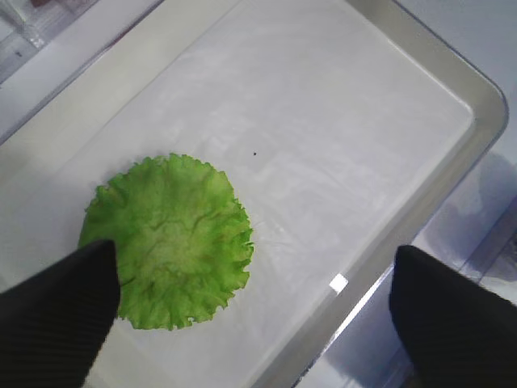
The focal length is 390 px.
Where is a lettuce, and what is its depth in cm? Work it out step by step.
Pixel: (174, 218)
Edge pixels: (129, 170), (212, 316)
Apparent size = √((212 - 129)² + (316 - 170)²) = 168 px
Real size ≈ 11.4 cm
Distance from the camera = focal length × real size / apparent size = 390 × 11.4 / 168 = 26.5 cm
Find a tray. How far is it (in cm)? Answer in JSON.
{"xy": [363, 119], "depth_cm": 31.2}
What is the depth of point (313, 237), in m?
0.29
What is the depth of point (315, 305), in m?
0.28
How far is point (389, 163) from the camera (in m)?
0.31
